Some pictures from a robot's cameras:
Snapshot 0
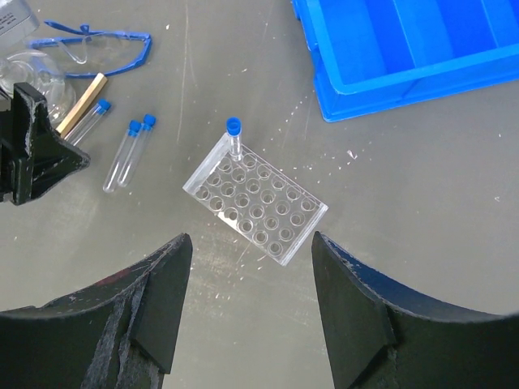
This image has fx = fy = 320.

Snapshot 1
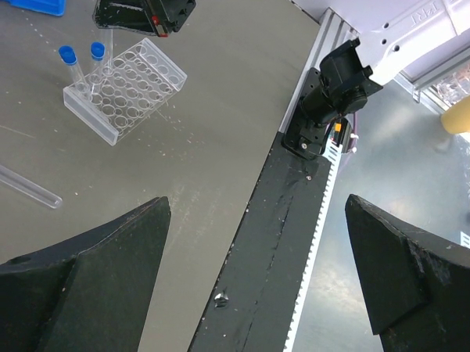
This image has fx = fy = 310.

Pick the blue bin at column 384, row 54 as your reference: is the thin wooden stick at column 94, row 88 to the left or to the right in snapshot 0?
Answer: Left
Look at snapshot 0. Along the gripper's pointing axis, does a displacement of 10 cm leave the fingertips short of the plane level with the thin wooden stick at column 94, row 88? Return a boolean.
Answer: True
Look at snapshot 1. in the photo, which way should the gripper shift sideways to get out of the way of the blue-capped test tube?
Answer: Right
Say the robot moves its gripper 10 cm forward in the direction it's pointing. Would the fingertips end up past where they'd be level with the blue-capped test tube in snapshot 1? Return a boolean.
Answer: False
